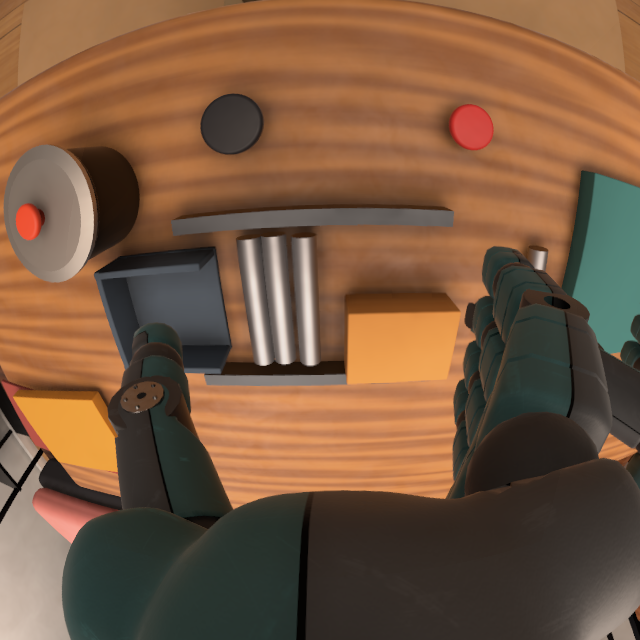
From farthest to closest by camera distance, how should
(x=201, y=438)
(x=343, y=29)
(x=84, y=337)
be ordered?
1. (x=201, y=438)
2. (x=84, y=337)
3. (x=343, y=29)

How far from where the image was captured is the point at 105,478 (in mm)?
577

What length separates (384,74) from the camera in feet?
0.827

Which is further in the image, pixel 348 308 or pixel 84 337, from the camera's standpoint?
pixel 84 337

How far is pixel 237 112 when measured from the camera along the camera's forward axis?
0.809 feet

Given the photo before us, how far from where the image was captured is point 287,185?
308mm

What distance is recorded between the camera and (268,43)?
9.30 inches

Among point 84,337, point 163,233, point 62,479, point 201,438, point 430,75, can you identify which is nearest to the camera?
point 430,75

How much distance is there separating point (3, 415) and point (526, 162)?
3029mm

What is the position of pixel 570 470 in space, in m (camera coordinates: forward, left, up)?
(0.033, -0.035, -0.021)

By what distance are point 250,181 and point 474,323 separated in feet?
0.829

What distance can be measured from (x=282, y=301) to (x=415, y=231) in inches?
6.30

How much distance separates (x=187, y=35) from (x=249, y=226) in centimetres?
22.5

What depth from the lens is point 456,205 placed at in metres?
0.314

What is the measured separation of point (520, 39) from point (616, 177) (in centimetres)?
22.0

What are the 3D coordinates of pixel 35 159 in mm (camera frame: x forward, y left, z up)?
(190, 256, 145)

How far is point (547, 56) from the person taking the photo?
219mm

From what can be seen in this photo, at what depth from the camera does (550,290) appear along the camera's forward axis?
3.69 inches

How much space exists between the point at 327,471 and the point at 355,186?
44.7 cm

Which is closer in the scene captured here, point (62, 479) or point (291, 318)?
point (291, 318)

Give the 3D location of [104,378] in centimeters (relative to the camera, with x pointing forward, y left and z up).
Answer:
(43.1, 33.8, -9.2)

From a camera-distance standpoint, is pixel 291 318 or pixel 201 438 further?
pixel 201 438

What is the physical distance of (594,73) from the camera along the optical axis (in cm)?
21.6
